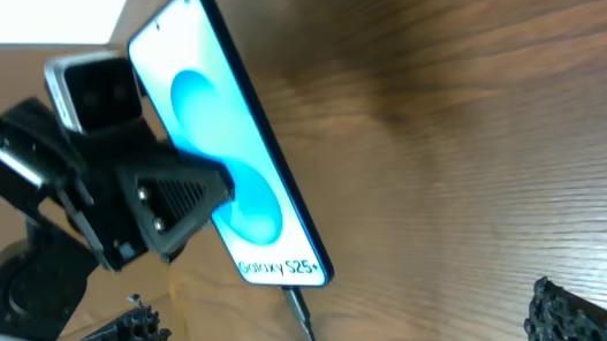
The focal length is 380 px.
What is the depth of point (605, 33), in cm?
17.9
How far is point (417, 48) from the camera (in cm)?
25.9
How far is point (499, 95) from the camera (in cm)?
22.4
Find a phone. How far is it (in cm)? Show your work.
Pixel: (184, 57)
Edge pixels: (162, 8), (285, 285)
Span in pixels = √((285 - 162)² + (285 - 8)²) = 303 px
True span ≈ 15.5 cm
Distance from the camera = focal length × true span / span in pixels = 380 × 15.5 / 303 = 19.4 cm
